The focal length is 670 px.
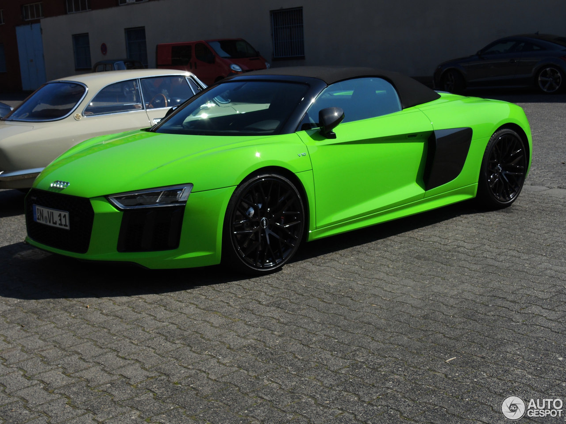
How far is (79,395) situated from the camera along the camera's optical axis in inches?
127

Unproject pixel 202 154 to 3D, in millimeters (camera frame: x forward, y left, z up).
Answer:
(4722, 561, 406)

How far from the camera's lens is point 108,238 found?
4476 mm

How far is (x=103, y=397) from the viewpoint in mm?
3195

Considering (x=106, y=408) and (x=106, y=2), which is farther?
(x=106, y=2)

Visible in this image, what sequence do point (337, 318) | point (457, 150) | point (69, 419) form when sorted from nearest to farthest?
point (69, 419) < point (337, 318) < point (457, 150)

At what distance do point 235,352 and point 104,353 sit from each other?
719 millimetres

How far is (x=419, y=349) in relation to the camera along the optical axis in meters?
3.61

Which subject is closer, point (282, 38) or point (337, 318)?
point (337, 318)

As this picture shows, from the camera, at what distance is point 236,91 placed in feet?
19.1

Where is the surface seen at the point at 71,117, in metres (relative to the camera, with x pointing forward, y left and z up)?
(7.57, 2.37, 1.06)

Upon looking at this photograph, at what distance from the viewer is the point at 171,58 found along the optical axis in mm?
23311

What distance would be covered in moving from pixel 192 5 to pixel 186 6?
14.5 inches

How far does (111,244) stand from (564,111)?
11.1 meters

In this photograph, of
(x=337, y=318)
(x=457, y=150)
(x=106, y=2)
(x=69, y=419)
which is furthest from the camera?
(x=106, y=2)

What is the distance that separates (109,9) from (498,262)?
31.1 metres

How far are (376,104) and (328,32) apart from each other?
1984cm

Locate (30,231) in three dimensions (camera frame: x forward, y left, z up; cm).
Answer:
(506, 190, -14)

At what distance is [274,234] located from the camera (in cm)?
488

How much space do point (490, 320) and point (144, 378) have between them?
2.01 metres

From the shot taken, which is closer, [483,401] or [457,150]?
[483,401]

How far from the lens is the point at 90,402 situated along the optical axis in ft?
10.3

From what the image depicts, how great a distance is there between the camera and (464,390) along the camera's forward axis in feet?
10.4
